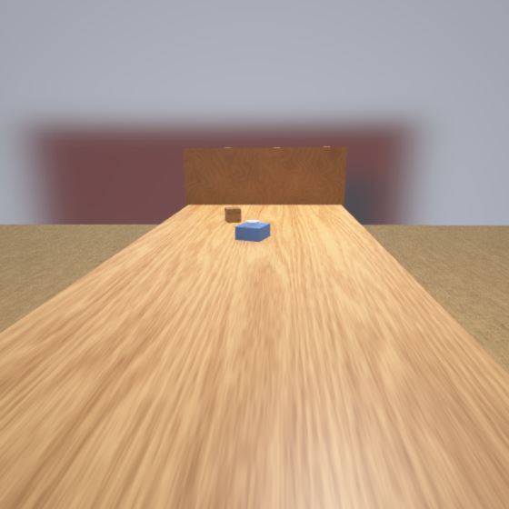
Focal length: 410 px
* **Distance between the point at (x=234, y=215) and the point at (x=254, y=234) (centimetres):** 22.2
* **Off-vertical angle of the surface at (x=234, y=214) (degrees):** 0
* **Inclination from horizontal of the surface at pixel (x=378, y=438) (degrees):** 0
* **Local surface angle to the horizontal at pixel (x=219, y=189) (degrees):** 90
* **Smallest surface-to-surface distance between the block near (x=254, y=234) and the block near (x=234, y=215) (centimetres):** 14.5
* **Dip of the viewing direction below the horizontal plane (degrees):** 15
